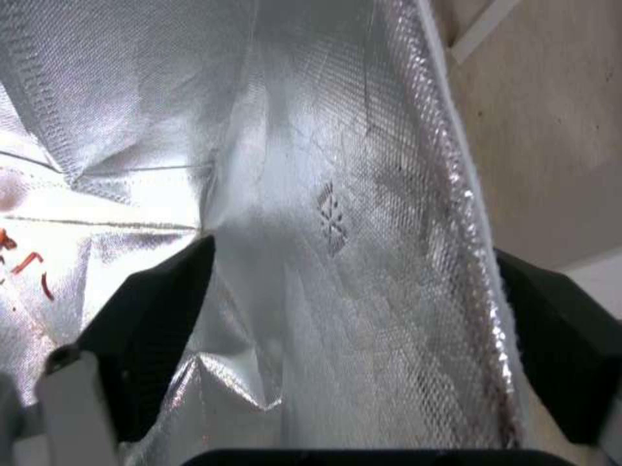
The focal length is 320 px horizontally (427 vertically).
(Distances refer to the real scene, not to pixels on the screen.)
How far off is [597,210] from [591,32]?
1.853 feet

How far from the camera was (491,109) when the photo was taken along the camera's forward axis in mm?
613

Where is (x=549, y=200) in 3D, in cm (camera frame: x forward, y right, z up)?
(61.6, 47.0, 5.1)

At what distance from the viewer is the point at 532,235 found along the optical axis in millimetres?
559

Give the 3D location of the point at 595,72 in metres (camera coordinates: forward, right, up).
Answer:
(0.901, 0.820, 0.352)

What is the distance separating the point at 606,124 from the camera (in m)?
0.843

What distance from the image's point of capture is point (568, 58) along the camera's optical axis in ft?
2.774

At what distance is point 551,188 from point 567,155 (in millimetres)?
130

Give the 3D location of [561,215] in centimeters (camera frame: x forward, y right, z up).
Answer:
(62.1, 49.7, 3.0)

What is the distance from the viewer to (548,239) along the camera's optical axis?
0.578 meters

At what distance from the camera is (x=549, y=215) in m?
0.601

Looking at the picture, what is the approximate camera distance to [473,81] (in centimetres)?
61.2

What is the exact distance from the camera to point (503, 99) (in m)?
0.643

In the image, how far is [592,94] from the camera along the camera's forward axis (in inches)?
33.63
